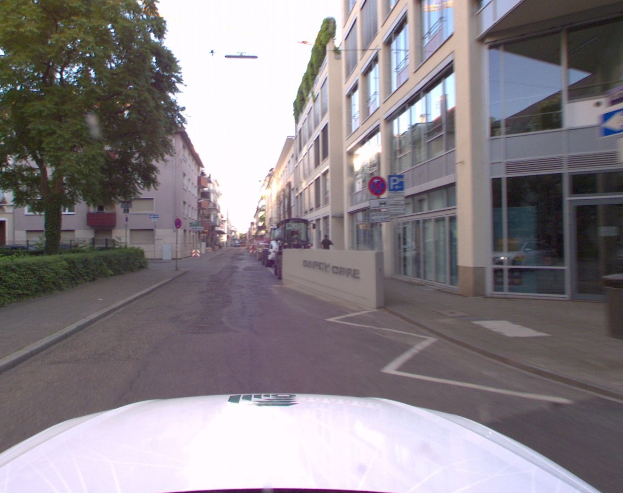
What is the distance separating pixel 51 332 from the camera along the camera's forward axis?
663 centimetres

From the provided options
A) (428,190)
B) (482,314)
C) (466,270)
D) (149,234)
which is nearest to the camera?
(482,314)

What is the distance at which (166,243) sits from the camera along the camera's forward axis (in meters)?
35.7

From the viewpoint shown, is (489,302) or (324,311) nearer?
(324,311)

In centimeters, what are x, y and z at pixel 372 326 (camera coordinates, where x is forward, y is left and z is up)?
(759, -103, -138)

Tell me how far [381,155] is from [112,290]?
11886mm

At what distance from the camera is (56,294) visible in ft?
36.1

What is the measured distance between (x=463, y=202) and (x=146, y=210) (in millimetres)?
30852

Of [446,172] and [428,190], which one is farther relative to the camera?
[428,190]

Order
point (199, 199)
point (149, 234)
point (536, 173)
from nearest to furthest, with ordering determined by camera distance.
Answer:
point (536, 173) → point (149, 234) → point (199, 199)

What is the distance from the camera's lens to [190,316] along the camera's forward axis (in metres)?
8.17

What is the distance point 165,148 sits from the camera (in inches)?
655

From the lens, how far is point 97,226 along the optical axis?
3493 cm

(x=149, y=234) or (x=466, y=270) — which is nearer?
(x=466, y=270)

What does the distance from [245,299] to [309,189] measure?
27.6m

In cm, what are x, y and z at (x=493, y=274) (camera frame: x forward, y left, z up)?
(1138, -458, -70)

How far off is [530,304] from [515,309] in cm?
85

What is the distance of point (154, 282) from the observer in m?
15.1

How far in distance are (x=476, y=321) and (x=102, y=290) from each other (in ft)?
33.9

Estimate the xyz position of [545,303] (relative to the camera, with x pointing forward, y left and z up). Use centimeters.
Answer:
(967, -493, -118)

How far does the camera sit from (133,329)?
691 cm

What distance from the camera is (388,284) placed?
42.0 ft

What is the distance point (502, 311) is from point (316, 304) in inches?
150
